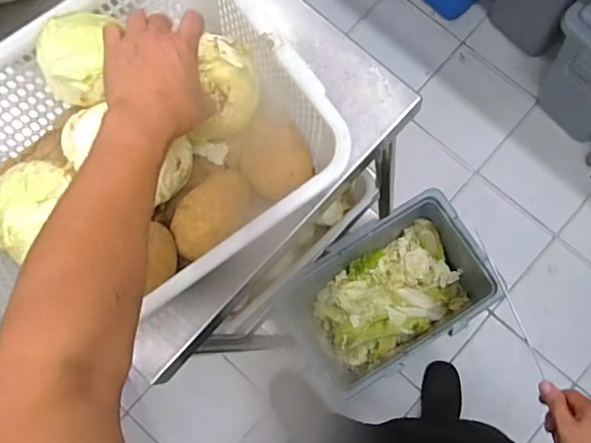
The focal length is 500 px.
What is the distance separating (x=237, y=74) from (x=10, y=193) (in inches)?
10.95

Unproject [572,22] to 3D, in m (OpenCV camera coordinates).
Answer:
(0.660, -0.470, 1.122)

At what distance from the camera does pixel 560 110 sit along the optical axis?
1.437 meters

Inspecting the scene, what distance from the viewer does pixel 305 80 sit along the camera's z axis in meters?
0.540

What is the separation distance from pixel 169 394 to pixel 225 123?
3.786 ft

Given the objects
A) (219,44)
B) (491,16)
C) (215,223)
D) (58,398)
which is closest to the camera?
(58,398)

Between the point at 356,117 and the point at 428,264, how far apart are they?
0.533 metres

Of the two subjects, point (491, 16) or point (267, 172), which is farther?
point (491, 16)

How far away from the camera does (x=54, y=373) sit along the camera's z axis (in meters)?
0.309

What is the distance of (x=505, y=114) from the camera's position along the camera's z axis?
5.040 ft

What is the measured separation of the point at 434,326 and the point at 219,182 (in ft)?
2.330

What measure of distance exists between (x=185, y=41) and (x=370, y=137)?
253 millimetres

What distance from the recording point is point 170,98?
0.490 m

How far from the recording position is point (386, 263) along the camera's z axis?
1100 millimetres

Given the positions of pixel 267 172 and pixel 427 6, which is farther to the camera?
pixel 427 6

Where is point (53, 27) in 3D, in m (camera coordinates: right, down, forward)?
(-0.243, -0.199, 0.577)

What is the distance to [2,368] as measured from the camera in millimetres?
303

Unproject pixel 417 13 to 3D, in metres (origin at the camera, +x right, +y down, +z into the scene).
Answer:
(0.428, -0.701, 1.689)

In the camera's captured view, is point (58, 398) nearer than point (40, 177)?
Yes

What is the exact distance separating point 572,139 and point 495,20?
1.494 feet

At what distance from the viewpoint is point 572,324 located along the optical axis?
59.04 inches

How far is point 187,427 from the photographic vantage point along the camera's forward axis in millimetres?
1539

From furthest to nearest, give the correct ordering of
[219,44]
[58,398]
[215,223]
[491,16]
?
[491,16], [219,44], [215,223], [58,398]
